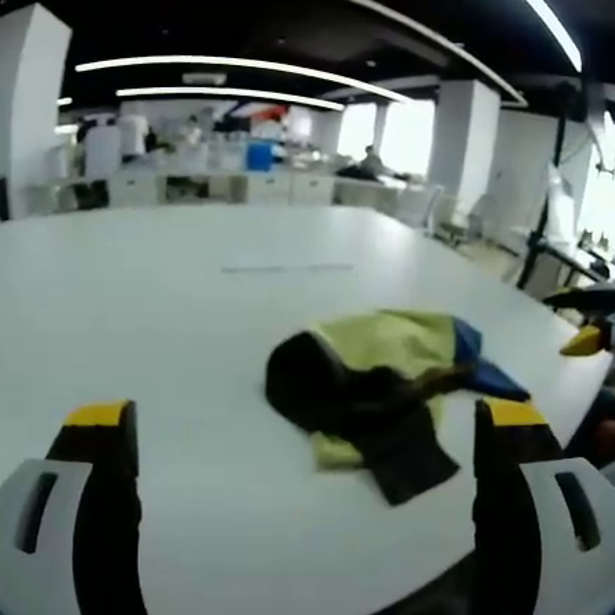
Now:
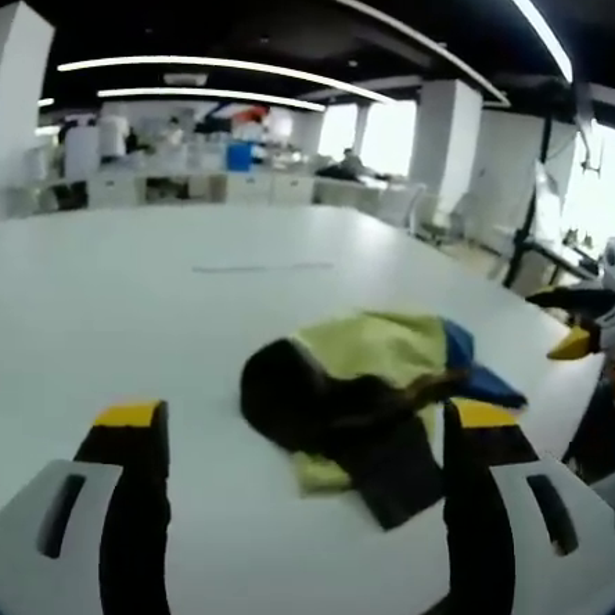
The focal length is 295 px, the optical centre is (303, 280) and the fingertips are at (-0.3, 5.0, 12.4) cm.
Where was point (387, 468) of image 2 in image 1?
[402, 455]
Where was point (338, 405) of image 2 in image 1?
[354, 392]
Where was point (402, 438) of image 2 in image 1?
[412, 425]
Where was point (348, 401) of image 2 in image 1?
[363, 389]
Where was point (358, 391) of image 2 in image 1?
[372, 380]
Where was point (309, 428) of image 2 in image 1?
[328, 413]
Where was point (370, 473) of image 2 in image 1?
[384, 456]
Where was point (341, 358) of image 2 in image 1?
[358, 351]
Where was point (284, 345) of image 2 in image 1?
[307, 338]
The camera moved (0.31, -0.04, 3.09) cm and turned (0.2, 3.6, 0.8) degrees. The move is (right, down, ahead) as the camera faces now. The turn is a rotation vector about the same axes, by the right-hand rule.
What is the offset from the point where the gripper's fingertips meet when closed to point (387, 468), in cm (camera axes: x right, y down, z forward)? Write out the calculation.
Same point in image 1: (402, 455)
Lens distortion: too large to triangulate
Depth by eye ≈ 20.2 cm
Right of the camera ≈ 7.0 cm
Down from the camera ≈ 15.7 cm
From the fingertips = (right, down, depth) - fingertips = (7.0, 15.7, 20.2) - (-0.3, 5.0, 12.4) = (7.3, 10.7, 7.8) cm
If I closed now, would that point be between the fingertips? no
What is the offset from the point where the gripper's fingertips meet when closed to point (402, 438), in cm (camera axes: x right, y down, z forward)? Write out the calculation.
Same point in image 1: (412, 425)
Lens distortion: too large to triangulate
Depth by eye ≈ 22.8 cm
Right of the camera ≈ 8.9 cm
Down from the camera ≈ 14.3 cm
From the fingertips = (right, down, depth) - fingertips = (8.9, 14.3, 22.8) - (-0.3, 5.0, 12.4) = (9.2, 9.3, 10.4) cm
If I closed now, would that point be between the fingertips? no
